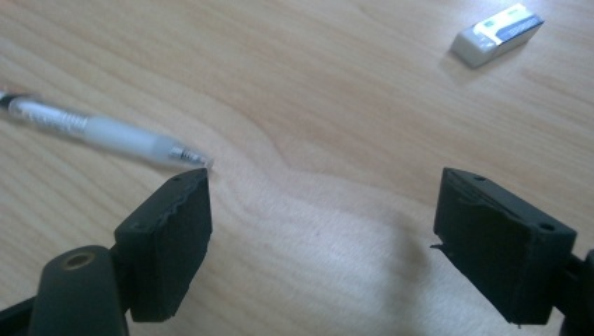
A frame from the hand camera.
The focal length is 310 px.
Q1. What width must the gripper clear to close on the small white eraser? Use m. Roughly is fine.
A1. 0.02

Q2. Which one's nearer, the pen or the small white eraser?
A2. pen

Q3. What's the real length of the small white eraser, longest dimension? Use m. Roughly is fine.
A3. 0.04

